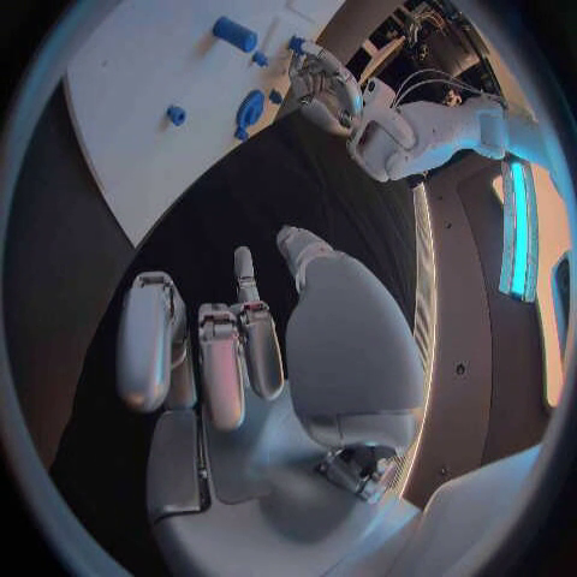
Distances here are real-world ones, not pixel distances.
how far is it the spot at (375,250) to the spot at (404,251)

0.70 meters

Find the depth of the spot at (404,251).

1.52 meters

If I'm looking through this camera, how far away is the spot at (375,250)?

1.20 meters

